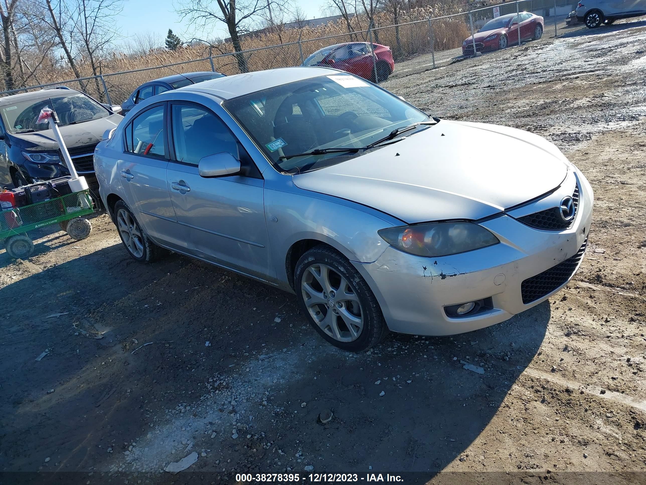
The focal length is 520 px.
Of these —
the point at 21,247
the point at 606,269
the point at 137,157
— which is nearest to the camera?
the point at 606,269

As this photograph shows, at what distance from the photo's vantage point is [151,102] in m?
5.04

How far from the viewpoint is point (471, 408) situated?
9.60 ft

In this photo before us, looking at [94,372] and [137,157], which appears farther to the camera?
[137,157]

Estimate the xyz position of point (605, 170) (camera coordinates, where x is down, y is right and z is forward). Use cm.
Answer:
(-81, 319, 590)

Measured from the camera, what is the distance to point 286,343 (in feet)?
12.9

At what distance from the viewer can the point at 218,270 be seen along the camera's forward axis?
550 centimetres

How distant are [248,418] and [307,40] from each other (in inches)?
810

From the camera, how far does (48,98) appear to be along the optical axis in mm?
10305

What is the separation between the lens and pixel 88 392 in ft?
12.4

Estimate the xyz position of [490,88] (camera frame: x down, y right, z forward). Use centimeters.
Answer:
(-373, 407, 1272)

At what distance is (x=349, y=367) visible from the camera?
11.4ft

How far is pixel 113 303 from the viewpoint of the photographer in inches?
204

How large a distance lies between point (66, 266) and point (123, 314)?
2.02 meters

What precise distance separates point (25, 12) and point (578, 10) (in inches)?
882

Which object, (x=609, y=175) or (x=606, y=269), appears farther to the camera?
(x=609, y=175)

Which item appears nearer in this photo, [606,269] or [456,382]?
[456,382]

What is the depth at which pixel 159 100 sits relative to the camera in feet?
16.1

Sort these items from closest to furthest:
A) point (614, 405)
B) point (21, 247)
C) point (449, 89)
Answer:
point (614, 405), point (21, 247), point (449, 89)

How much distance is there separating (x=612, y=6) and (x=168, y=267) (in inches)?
879

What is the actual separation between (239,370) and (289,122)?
191 centimetres

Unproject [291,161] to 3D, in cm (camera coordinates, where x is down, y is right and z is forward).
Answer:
(-59, -23, 382)

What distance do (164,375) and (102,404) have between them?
1.45ft
